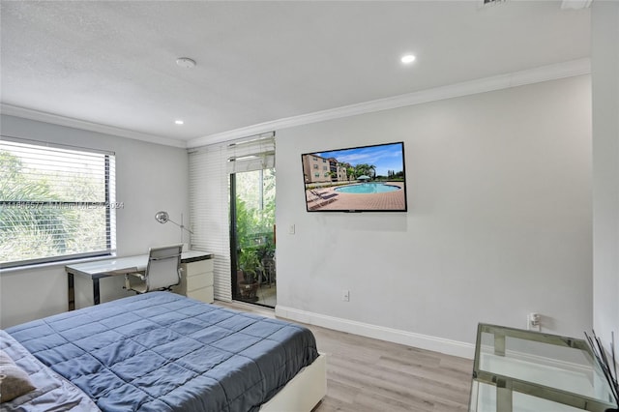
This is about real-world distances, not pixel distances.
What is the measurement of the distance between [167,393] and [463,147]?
9.25 ft

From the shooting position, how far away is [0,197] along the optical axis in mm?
2986

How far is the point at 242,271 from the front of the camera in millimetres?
4379

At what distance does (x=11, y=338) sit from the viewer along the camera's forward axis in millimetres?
1797

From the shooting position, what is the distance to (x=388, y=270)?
10.1 ft

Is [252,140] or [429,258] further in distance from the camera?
[252,140]

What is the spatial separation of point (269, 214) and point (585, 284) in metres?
3.28

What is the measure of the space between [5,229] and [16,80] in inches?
62.4

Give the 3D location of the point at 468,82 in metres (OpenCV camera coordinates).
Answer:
(1.40, -1.09, 2.61)

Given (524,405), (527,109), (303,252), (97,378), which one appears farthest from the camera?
(303,252)

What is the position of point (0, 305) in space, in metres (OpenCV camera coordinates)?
(-3.10, 0.99, 2.96)

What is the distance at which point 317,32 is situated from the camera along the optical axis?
1835 millimetres

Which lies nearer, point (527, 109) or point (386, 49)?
point (386, 49)

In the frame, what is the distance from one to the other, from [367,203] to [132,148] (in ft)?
10.9

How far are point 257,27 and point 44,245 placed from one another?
3412 mm

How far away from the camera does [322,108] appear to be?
129 inches

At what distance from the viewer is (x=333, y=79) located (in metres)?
2.52

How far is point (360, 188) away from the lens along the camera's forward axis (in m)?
3.15

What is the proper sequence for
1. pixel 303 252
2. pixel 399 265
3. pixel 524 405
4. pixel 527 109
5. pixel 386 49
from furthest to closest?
pixel 303 252 > pixel 399 265 > pixel 527 109 > pixel 386 49 > pixel 524 405

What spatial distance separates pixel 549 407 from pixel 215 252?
4.18 metres

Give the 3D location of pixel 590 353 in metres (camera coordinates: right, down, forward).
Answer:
(1.31, 0.69, 1.38)

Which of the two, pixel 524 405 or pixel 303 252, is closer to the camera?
pixel 524 405

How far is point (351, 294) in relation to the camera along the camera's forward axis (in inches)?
129
